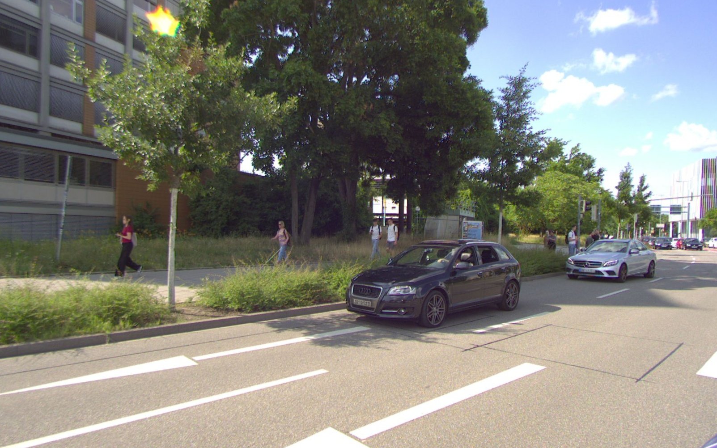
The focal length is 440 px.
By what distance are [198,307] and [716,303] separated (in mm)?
11253

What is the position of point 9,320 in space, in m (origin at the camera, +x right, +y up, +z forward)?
(-4.42, -1.17, 5.53)

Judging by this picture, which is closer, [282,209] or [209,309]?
[209,309]

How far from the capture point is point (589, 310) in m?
9.14

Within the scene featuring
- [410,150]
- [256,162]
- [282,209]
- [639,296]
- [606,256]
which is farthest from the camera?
[282,209]

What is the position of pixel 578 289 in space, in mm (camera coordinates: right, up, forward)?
(6242, -1796, 12670)

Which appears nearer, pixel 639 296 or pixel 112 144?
pixel 112 144

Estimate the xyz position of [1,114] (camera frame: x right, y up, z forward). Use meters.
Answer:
(-23.69, 7.00, 29.30)

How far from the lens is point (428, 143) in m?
20.9

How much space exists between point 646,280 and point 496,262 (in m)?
9.60

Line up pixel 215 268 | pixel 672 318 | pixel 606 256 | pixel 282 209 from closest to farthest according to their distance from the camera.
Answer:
pixel 672 318 → pixel 215 268 → pixel 606 256 → pixel 282 209

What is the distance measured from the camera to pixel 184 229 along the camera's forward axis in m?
26.9

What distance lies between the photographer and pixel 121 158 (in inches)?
311

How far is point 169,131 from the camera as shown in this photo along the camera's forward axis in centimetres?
684

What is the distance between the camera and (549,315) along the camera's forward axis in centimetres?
850

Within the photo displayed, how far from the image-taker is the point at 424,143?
1980cm

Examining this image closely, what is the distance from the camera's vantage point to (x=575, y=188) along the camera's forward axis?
1903 inches

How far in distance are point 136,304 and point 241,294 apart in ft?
6.26

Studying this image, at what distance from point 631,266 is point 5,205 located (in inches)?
970

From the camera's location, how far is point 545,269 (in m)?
16.7

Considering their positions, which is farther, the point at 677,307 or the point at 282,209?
the point at 282,209

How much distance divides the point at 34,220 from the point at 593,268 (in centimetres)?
2291

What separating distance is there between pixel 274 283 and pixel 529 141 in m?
11.2
